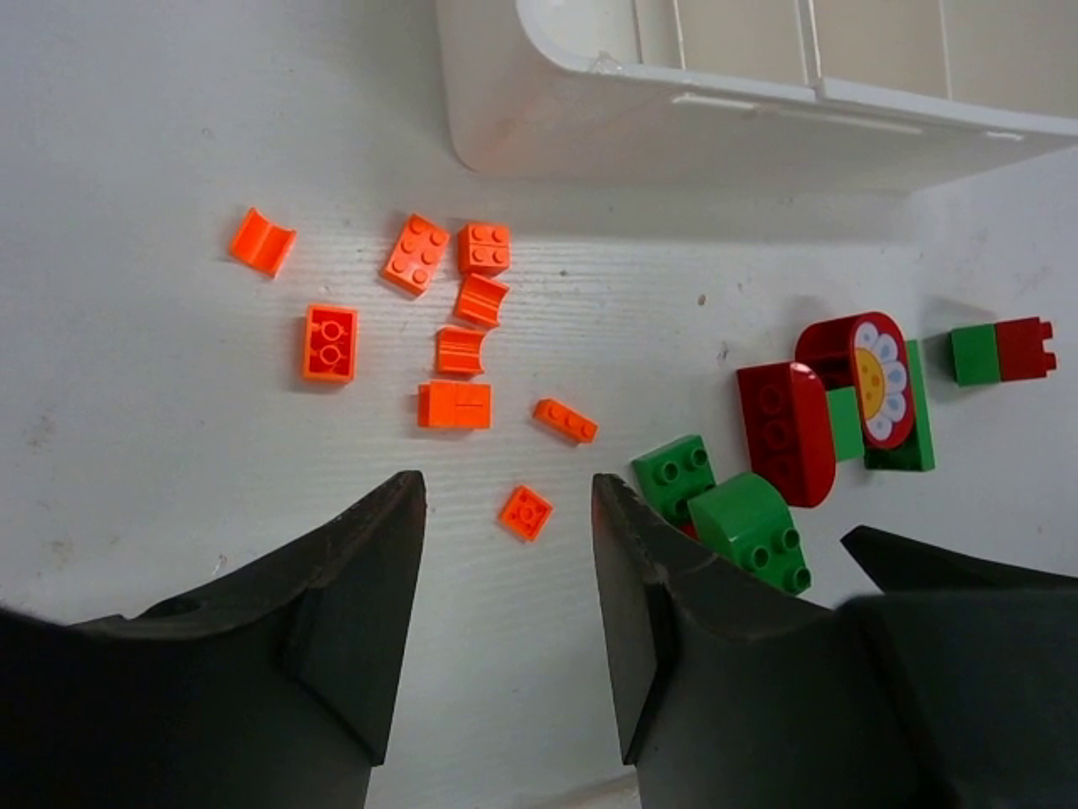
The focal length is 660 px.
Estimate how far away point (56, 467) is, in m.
0.19
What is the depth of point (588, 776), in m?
0.26
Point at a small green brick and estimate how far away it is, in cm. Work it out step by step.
Location: (974, 349)
Opposite edges: (972, 327), (978, 384)
Size in pixels = sqrt((978 - 972)^2 + (384 - 327)^2) = 57 px
Physical size ≈ 3.0 cm
Depth = focal length * physical size / size in pixels = 660 * 3.0 / 57 = 34.7 cm
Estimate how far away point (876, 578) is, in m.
0.25
